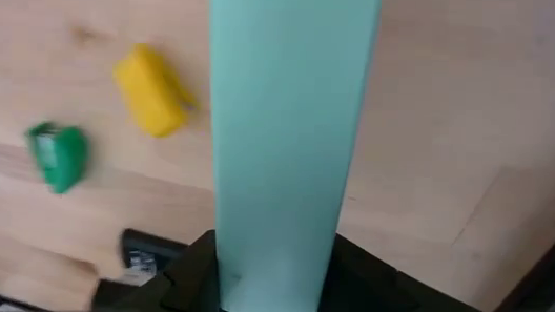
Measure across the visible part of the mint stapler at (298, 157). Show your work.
True size ~ 2.7 cm
Edge pixels: (213, 157), (351, 157)
Apparent size = 351 - 213 = 138 px
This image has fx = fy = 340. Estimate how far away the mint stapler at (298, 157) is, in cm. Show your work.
Depth = focal length * true size / apparent size = 340 * 2.7 / 138 = 6.7 cm
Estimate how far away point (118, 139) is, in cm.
19.1
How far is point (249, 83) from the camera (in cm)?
6.1
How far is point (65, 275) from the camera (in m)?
0.29
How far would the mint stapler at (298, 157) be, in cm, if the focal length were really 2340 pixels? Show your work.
Depth = focal length * true size / apparent size = 2340 * 2.7 / 138 = 45.8 cm
